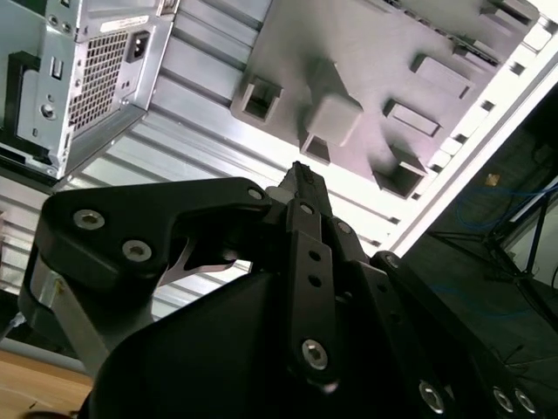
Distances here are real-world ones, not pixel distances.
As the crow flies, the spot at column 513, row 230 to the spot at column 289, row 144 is 1236 mm.
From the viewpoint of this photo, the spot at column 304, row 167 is 167 mm away.
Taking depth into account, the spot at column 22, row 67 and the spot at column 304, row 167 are 161 mm apart.
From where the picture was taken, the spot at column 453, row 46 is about 314 mm away.
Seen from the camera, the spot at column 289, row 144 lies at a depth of 377 mm.
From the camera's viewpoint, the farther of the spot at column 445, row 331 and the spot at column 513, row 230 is the spot at column 513, row 230.
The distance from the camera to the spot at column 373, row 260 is 124 mm.
